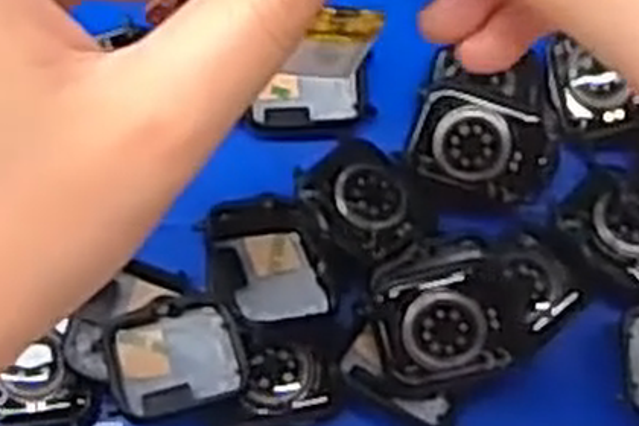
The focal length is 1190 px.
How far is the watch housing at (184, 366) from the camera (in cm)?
37.3
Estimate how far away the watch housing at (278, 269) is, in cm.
37.8
